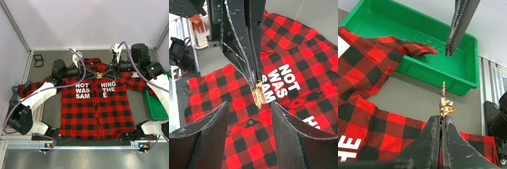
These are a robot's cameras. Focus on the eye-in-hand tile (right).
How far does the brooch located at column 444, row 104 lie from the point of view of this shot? 148 mm
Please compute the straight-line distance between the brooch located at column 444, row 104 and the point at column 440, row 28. 645 mm
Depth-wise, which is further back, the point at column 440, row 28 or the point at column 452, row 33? The point at column 440, row 28
